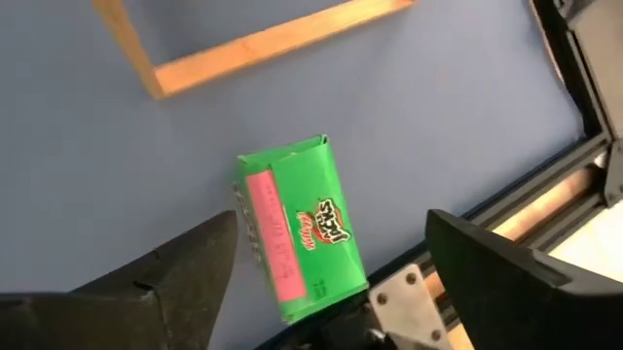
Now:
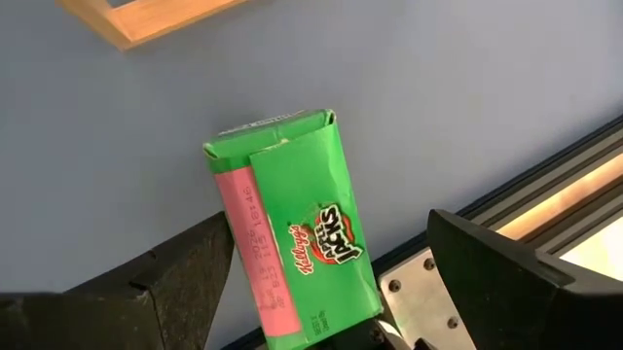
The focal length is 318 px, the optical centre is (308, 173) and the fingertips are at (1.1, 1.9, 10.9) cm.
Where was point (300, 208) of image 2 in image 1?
[305, 200]
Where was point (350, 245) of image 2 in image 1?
[341, 230]
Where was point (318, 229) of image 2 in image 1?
[318, 216]
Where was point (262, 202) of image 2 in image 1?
[279, 195]
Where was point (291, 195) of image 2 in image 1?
[299, 191]
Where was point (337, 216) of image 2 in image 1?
[331, 207]
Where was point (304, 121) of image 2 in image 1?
[305, 141]
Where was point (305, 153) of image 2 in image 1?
[308, 162]
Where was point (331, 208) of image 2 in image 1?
[326, 201]
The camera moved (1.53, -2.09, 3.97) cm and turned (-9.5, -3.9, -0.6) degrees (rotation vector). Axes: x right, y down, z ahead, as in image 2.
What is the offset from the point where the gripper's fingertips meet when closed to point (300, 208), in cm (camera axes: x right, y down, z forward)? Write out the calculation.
Same point in image 1: (305, 200)
Lens distortion: small
With the camera's turn undone = (305, 200) rotated by (9.5, 3.9, 0.6) degrees = (327, 147)
Disparity in y = 147 - 208 = -61 px
Pixels from centre = 147 - 173 = -26 px
Depth = (focal length * move down - pixels from centre * move ahead) / disparity = (318 * (-2.09) - (-26) * 3.97) / (-61) = (-664.62 - (-103.22)) / (-61) = -561.4 / (-61) = 9.2 cm
Right of the camera = (x - centre x) * depth / focal length = (300 - 308) * 9.2 / 318 = -0.2 cm
Down from the camera = (y - centre y) * depth / focal length = (208 - 173) * 9.2 / 318 = 1.0 cm
From the fingertips = (right, down, depth) - fingertips = (-0.2, 1.0, 9.2) - (1.1, 1.9, 10.9) = (-1.3, -0.9, -1.7) cm
Would closing now pinch that exact spot? maybe
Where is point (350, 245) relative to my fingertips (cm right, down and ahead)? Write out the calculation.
Same point in image 1: (341, 230)
Lens distortion: small
With the camera's turn undone = (341, 230) rotated by (9.5, 3.9, 0.6) degrees = (362, 177)
Disparity in y = 177 - 245 = -68 px
Pixels from centre = 177 - 173 = 4 px
Depth = (focal length * move down - pixels from centre * move ahead) / disparity = (318 * (-2.09) - 4 * 3.97) / (-68) = (-664.62 - 15.88) / (-68) = -680.5 / (-68) = 10.0 cm
Right of the camera = (x - centre x) * depth / focal length = (350 - 308) * 10.0 / 318 = 1.3 cm
Down from the camera = (y - centre y) * depth / focal length = (245 - 173) * 10.0 / 318 = 2.3 cm
From the fingertips = (right, down, depth) - fingertips = (1.3, 2.3, 10.0) - (1.1, 1.9, 10.9) = (0.2, 0.4, -0.9) cm
Would closing now pinch that exact spot? yes
